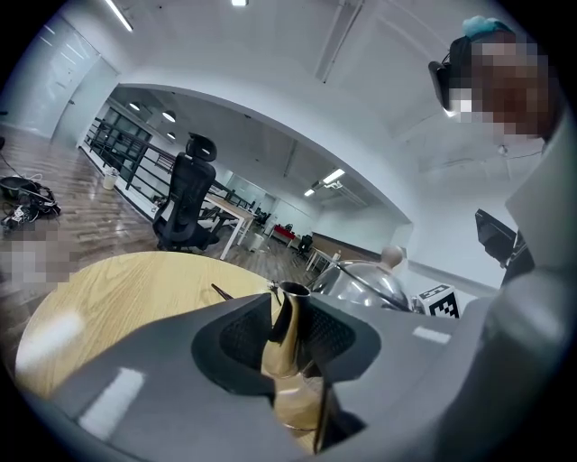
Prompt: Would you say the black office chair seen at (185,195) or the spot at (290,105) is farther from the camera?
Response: the spot at (290,105)

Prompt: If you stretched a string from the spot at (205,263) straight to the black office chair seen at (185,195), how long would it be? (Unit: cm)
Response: 86cm

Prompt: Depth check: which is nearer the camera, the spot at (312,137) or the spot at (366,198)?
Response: the spot at (312,137)

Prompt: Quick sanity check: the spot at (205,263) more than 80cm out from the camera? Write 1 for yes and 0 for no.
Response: 0

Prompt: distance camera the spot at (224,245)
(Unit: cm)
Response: 253cm

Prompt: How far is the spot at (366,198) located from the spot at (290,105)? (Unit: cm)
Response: 352cm

